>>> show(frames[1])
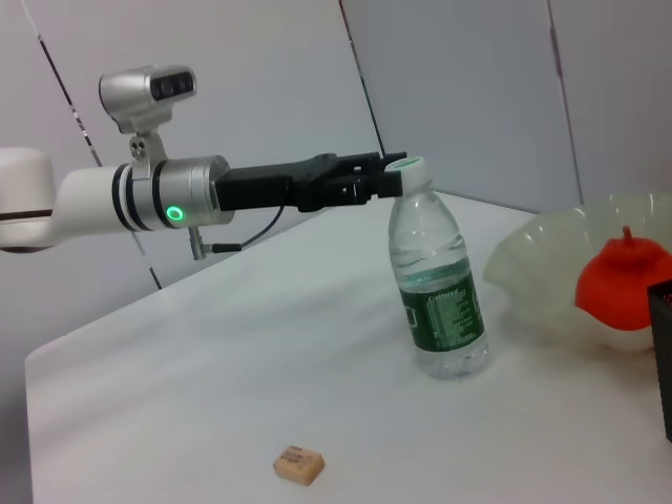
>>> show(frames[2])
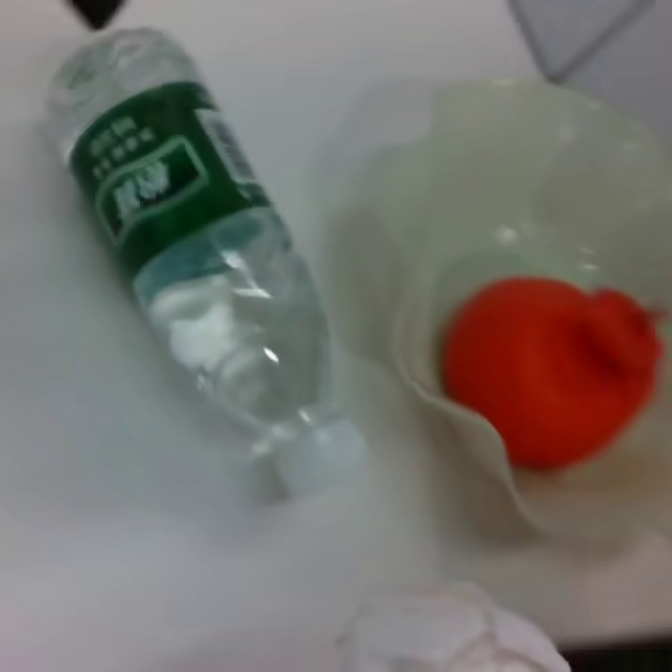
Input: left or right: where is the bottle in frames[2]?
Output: Left
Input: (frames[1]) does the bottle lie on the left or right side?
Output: Right
